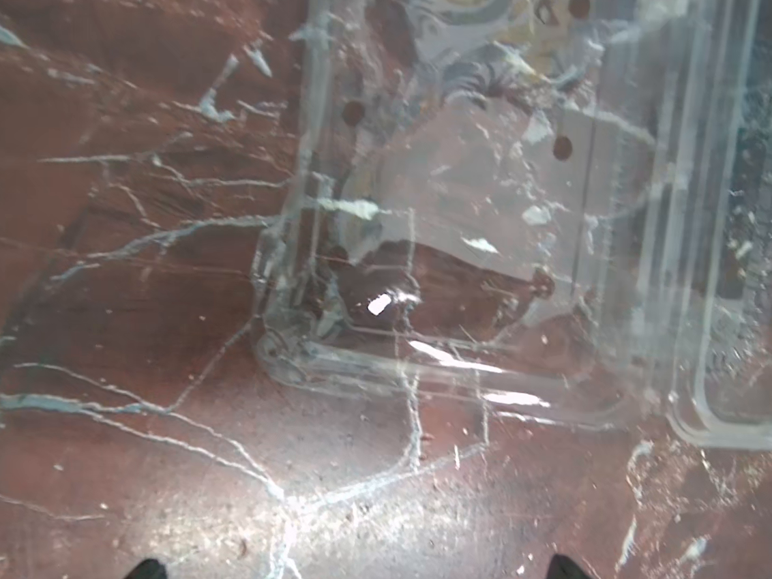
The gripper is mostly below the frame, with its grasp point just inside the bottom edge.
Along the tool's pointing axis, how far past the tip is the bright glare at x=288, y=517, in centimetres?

5.5

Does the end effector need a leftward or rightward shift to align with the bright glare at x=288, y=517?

left

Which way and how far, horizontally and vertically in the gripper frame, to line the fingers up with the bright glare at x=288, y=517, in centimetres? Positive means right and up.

[-2.4, -4.8]

